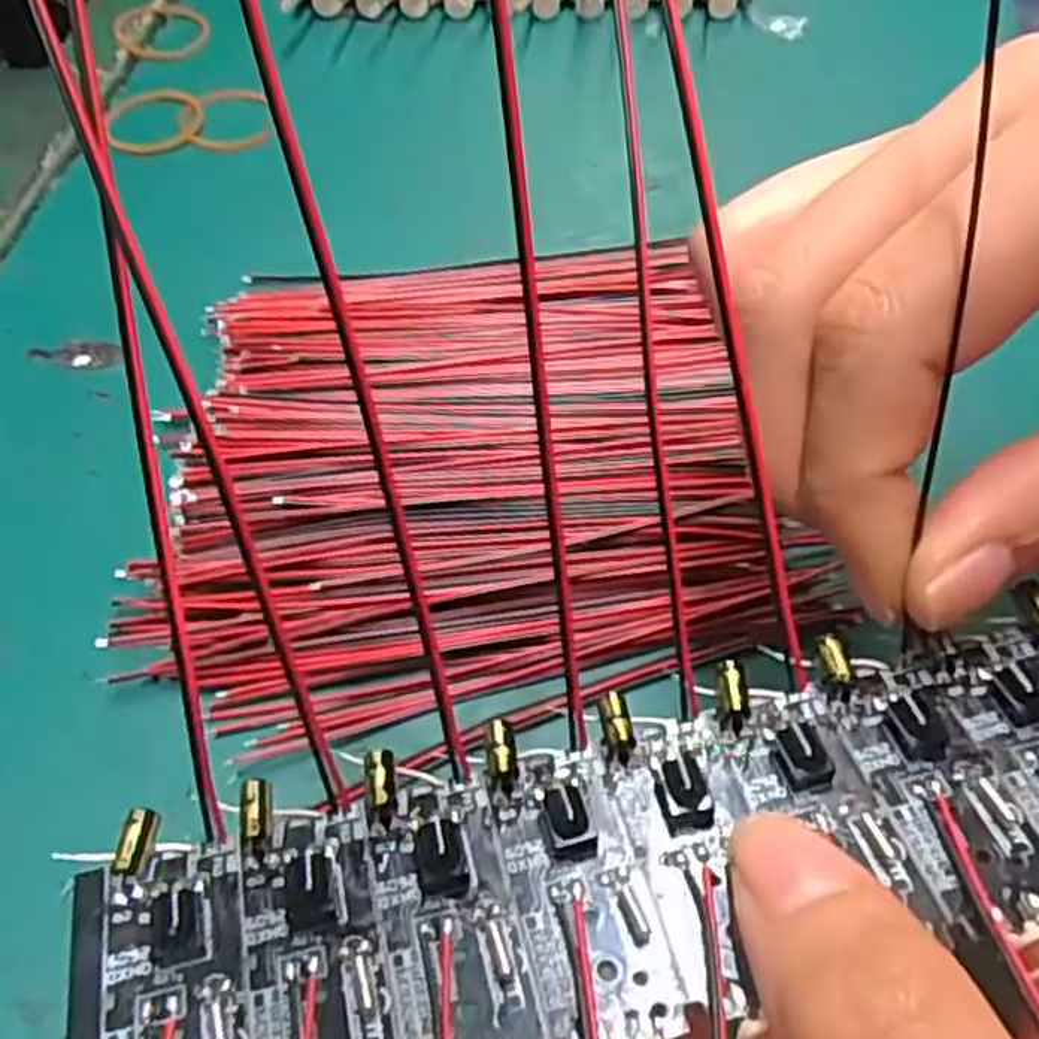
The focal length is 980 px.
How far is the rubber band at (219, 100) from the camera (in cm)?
31.7
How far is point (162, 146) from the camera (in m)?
0.31
